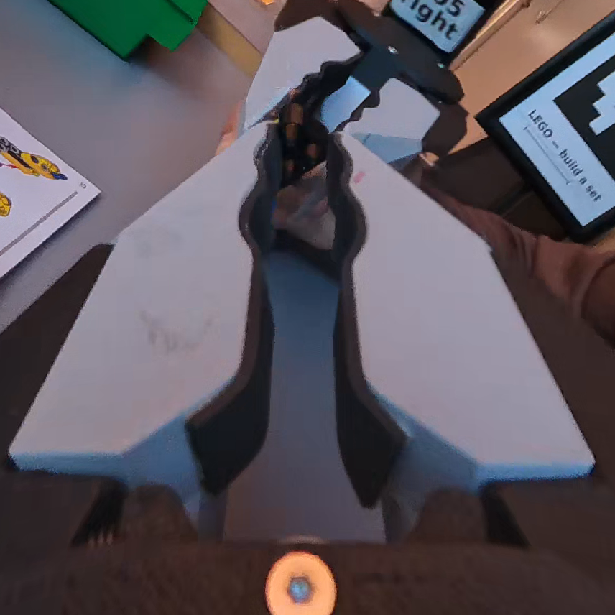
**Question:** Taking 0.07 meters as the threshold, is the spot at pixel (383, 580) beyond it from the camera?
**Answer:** nope

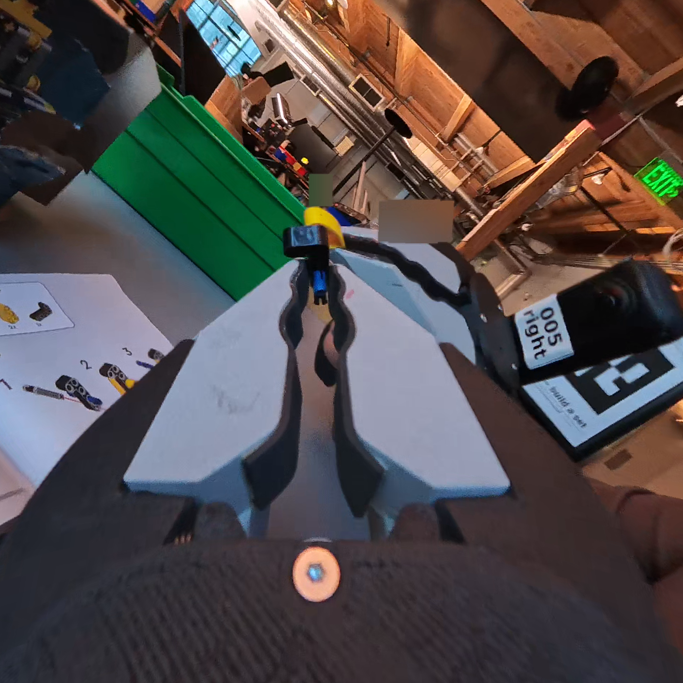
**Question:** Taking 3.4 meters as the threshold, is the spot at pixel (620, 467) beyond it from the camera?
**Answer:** yep

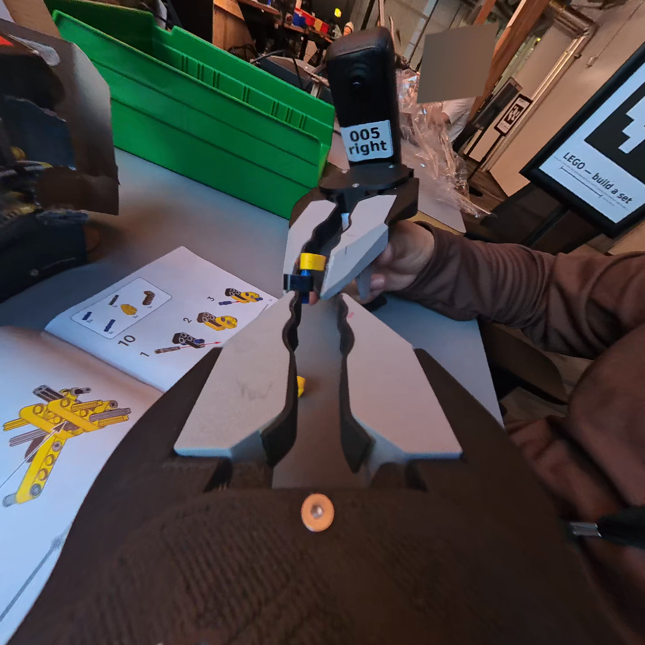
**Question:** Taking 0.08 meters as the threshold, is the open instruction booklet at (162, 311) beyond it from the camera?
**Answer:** yep

